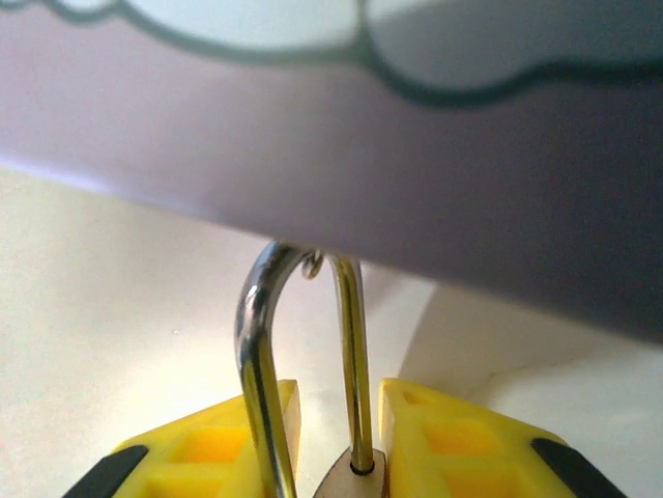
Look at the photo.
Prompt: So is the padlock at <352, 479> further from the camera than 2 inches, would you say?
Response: Yes

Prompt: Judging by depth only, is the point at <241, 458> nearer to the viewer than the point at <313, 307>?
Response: Yes

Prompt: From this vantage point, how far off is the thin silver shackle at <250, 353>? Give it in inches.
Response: 2.3 inches

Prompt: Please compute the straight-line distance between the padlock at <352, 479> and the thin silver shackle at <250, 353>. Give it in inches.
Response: 1.8 inches

